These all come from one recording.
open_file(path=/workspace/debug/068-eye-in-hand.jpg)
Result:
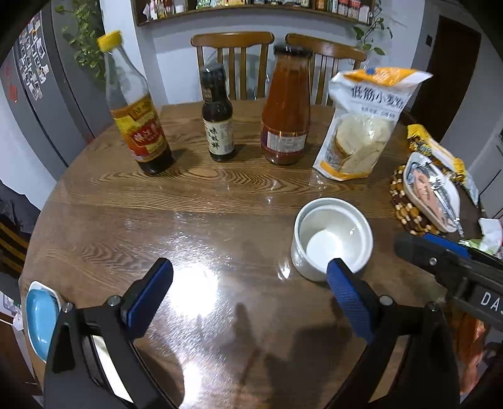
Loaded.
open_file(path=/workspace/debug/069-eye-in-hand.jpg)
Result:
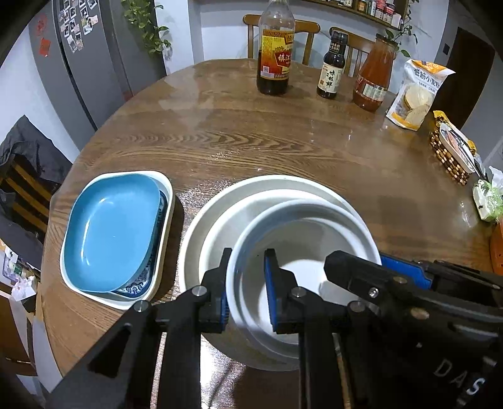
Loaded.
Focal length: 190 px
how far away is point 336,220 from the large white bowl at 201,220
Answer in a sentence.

That's roughly 3.3 inches.

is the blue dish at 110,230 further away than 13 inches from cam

no

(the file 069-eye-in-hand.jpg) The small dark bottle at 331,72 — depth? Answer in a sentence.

It's roughly 11.5 inches from the lens.

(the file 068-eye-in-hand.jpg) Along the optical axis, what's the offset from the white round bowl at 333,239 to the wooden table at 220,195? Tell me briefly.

2.3 inches behind.

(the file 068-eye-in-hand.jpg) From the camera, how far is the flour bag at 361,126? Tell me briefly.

8.2 inches from the camera.

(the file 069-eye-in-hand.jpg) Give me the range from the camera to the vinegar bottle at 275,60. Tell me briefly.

Approximately 10.4 inches.

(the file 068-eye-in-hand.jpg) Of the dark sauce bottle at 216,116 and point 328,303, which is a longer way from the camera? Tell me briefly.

The dark sauce bottle at 216,116, I'd say.

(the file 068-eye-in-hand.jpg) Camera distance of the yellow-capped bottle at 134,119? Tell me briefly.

Estimated at 8.1 inches.

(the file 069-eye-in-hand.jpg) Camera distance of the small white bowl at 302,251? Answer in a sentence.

It's about 5.1 inches away.

